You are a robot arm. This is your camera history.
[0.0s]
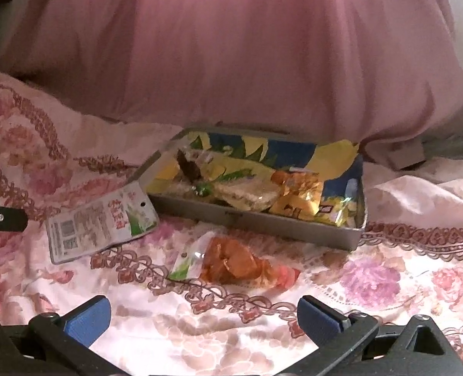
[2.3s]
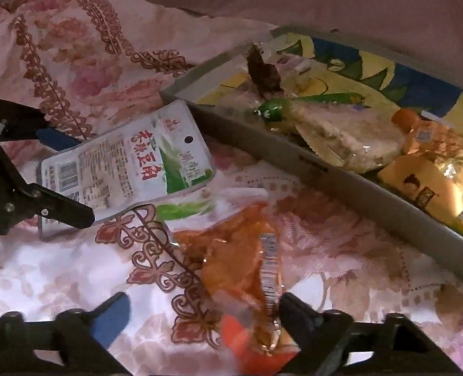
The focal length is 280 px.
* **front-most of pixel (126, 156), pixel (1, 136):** Pixel (1, 136)
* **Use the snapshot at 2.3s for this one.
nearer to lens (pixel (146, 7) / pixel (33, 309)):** Pixel (33, 309)
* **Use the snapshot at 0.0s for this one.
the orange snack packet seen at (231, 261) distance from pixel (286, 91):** 50.5 centimetres
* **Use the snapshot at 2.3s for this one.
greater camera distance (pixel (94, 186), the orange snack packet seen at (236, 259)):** Pixel (94, 186)
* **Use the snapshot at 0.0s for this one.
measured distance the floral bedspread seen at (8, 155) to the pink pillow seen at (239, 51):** 61.4 centimetres
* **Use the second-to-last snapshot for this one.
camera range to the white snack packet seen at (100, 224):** 36.1 centimetres
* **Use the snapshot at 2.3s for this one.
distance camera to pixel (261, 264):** 15.0 centimetres
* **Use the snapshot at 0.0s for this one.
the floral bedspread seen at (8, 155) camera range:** 47.7 centimetres
